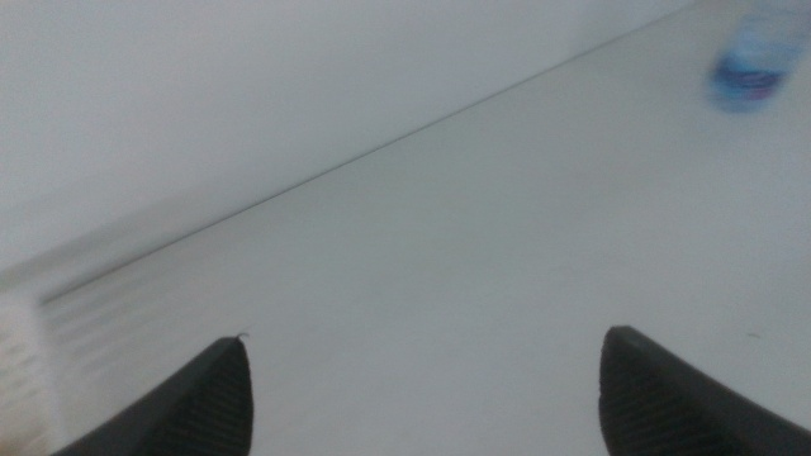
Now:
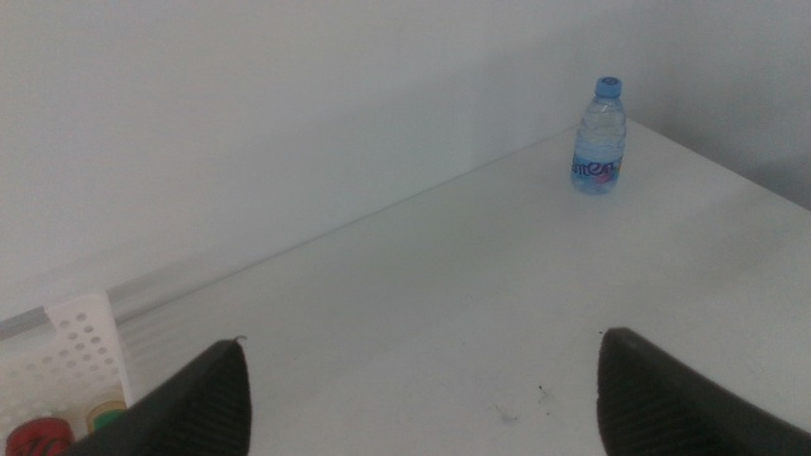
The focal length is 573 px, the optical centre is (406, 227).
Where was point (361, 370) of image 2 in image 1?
[429, 382]
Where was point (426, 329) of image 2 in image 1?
[516, 320]
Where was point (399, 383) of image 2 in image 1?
[485, 406]
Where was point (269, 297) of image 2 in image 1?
[288, 255]
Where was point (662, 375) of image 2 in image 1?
on the gripper
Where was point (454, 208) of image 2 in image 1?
[540, 126]
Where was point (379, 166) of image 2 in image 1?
[439, 61]
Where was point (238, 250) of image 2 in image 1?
[240, 182]
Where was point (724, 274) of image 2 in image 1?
out of view
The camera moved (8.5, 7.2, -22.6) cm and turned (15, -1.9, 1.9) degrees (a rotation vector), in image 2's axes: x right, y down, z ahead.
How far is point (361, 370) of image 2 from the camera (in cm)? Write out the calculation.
Match in image 1: (429, 382)
Lens distortion: small
Without the rotation = (429, 382) rotated by (-15, 1.9, -1.9) degrees = (460, 559)
Shift in y = 559 - 370 = 189 px
Pixels from centre = 559 - 227 = 332 px
Depth = (focal length * move down - pixels from centre * move ahead) / shift = (573 * 7.2 - 332 * (-22.6)) / 189 = (4125.6 - (-7503.2)) / 189 = 11628.8 / 189 = 61.5 cm
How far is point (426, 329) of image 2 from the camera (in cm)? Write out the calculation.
Match in image 1: (516, 320)
Lens distortion: small
Without the rotation = (516, 320) rotated by (-15, 1.9, -1.9) degrees = (552, 482)
Shift in y = 482 - 329 = 153 px
Pixels from centre = 482 - 227 = 255 px
Depth = (focal length * move down - pixels from centre * move ahead) / shift = (573 * 7.2 - 255 * (-22.6)) / 153 = (4125.6 - (-5763)) / 153 = 9888.6 / 153 = 64.6 cm
